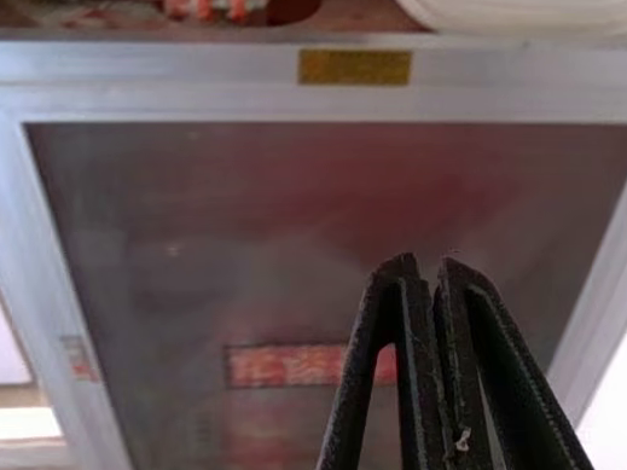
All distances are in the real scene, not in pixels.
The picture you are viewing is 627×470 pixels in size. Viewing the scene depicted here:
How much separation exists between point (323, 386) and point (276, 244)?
258 millimetres

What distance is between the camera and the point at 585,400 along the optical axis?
1030 millimetres

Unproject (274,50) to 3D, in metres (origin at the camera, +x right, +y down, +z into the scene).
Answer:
(-0.030, -0.148, 0.653)

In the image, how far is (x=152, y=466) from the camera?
1.115m

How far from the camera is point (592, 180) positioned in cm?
75.9

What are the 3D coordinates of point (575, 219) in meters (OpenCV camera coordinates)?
(0.271, -0.016, 0.797)

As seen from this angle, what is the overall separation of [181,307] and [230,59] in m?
0.317

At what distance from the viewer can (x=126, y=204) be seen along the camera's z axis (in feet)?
2.510

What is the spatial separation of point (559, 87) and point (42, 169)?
18.30 inches

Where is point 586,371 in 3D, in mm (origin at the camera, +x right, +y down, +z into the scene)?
(354, 177, 984)

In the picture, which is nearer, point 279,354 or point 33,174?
point 33,174

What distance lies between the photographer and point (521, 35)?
26.41 inches

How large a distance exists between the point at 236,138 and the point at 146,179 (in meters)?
0.097

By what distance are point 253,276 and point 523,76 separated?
34.5 centimetres

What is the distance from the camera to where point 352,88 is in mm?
678

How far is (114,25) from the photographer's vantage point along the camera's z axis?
2.267 feet

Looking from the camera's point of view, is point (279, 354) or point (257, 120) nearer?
point (257, 120)

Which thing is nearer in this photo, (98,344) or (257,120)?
(257,120)

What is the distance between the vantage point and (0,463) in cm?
142.2

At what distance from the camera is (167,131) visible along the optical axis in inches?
27.82

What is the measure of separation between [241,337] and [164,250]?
161 millimetres
